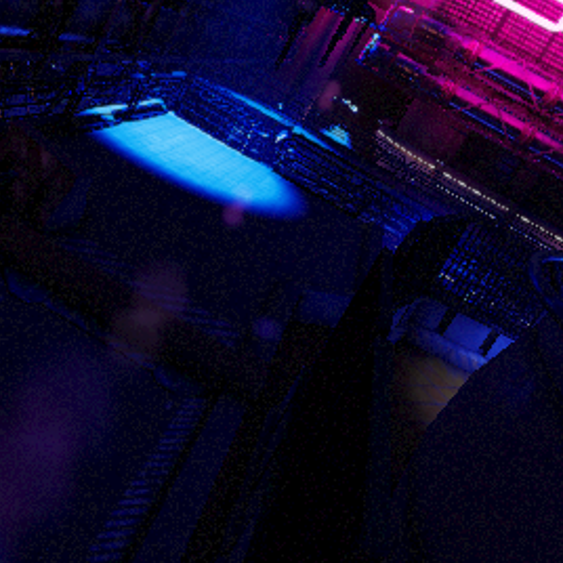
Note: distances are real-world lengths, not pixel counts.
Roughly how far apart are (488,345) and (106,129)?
9088 mm

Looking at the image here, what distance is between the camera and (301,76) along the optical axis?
53.5 metres

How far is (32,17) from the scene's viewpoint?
42.5 feet

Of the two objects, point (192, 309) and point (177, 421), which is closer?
point (177, 421)

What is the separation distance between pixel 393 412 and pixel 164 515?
5069mm

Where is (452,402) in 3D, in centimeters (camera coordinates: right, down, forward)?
(160, 105, 662)

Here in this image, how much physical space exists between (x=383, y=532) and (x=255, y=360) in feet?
18.5

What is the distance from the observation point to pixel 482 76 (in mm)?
38913

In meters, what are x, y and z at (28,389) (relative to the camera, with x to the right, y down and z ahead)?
(-2.65, 1.05, 7.48)

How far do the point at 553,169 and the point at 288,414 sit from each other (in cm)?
3747

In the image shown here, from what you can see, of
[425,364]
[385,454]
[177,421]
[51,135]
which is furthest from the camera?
[425,364]

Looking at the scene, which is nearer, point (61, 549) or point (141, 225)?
point (61, 549)

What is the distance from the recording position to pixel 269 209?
15.0m

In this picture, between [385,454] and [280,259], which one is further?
[280,259]

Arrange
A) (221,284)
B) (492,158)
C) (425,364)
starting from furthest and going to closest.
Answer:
(492,158), (425,364), (221,284)

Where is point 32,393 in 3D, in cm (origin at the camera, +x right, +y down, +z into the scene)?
(-260, 109, 746)

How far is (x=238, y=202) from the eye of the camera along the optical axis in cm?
1426

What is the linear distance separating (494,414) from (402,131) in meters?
39.0

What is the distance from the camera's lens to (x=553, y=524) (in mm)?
4396

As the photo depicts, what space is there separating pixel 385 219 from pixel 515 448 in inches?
1082

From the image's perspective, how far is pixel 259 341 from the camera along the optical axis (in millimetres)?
9264

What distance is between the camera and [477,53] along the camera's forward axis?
35754 millimetres

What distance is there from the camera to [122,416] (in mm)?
7902
